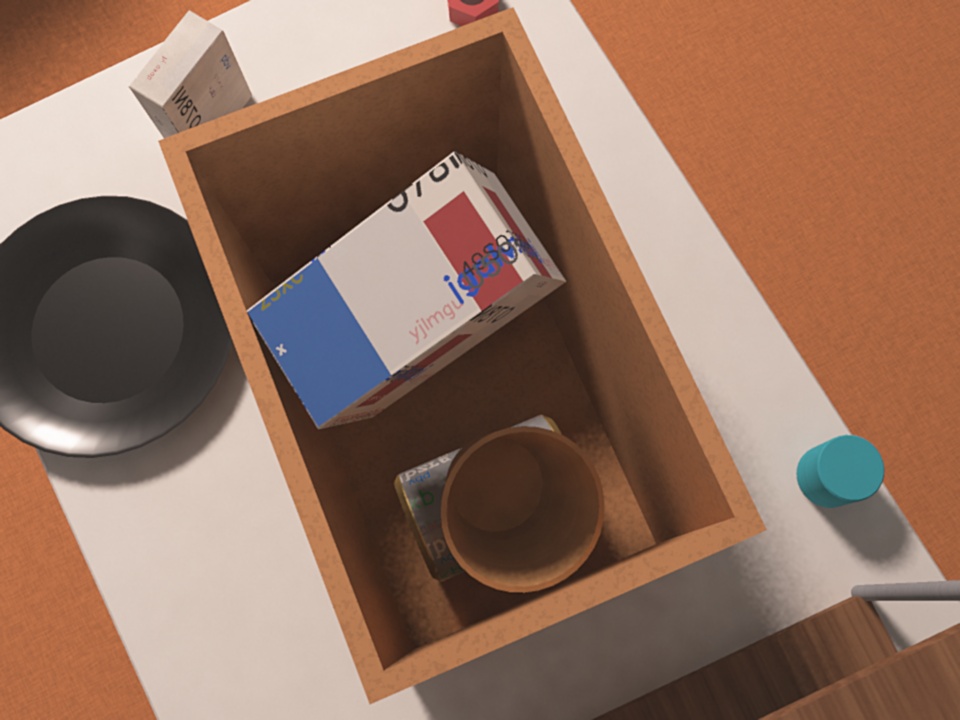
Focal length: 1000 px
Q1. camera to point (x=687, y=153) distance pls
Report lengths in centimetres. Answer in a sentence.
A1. The z-distance from the camera to point (x=687, y=153) is 168.7 centimeters.

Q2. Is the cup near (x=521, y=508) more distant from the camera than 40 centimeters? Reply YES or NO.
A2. YES

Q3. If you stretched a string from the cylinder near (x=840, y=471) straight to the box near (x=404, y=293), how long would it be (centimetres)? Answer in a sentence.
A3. The estimated distance from the box near (x=404, y=293) to the cylinder near (x=840, y=471) is 34.0 centimeters.

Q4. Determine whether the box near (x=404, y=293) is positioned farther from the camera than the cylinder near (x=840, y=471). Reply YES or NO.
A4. NO

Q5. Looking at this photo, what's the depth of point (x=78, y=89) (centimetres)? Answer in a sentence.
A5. Point (x=78, y=89) is at a depth of 76.4 centimeters.

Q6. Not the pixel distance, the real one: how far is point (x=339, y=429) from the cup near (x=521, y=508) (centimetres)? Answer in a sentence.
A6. As the crow flies, point (x=339, y=429) to the cup near (x=521, y=508) is 15.8 centimeters.

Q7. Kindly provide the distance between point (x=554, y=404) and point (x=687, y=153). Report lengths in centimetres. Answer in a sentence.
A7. The distance of point (x=554, y=404) from point (x=687, y=153) is about 109.7 centimeters.

